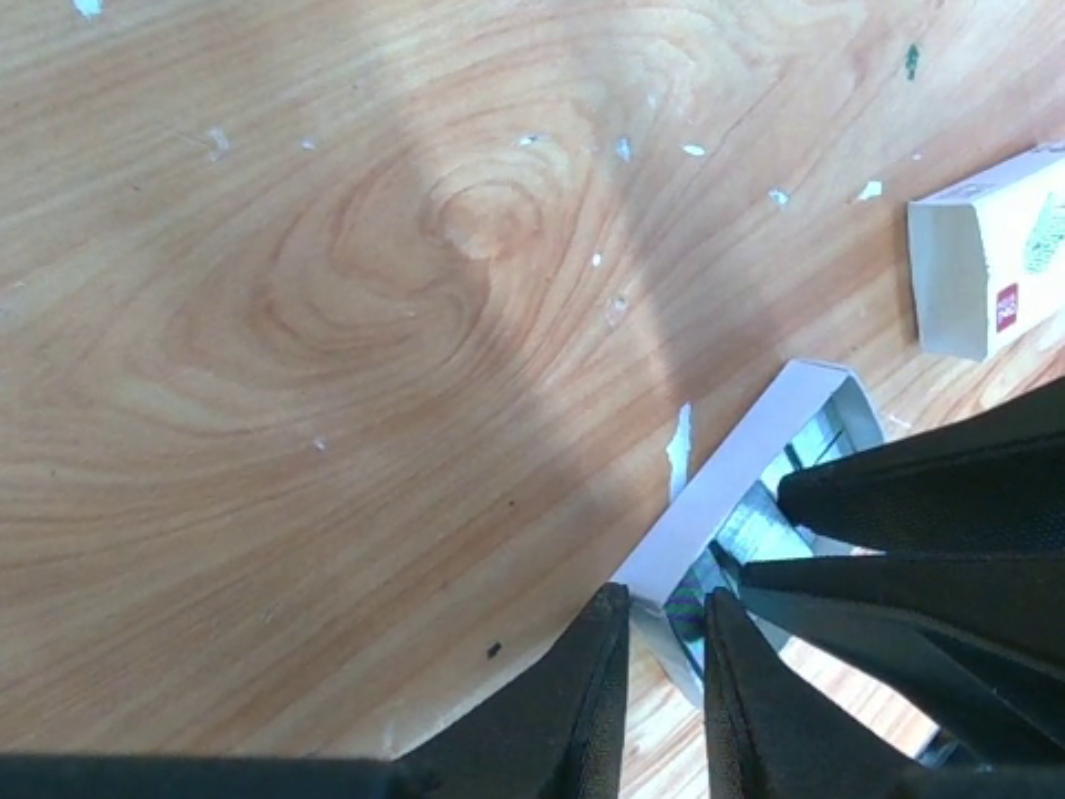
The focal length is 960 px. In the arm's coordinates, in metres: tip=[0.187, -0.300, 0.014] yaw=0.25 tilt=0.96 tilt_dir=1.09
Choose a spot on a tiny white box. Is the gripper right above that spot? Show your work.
Tiny white box: pixel (1010, 233)
Where the gripper would land: (661, 604)
Error right in the image ~ 0.081 m
Error up in the image ~ 0.060 m
Image right, in the arm's axes = (cos(yaw), sin(yaw)) = (cos(0.25), sin(0.25)) = (0.969, 0.247)
Image up, in the arm's axes = (-sin(yaw), cos(yaw)) = (-0.247, 0.969)
Move = error right * image right + error up * image up = 0.081 * (0.969, 0.247) + 0.060 * (-0.247, 0.969) = (0.064, 0.078) m
New position = tip + move = (0.187, -0.300) + (0.064, 0.078) = (0.251, -0.222) m
Distance to move = sqrt(0.064**2 + 0.078**2) = 0.101 m
Lined up (within 0.02 m)? 0.101 >= 0.02, so no
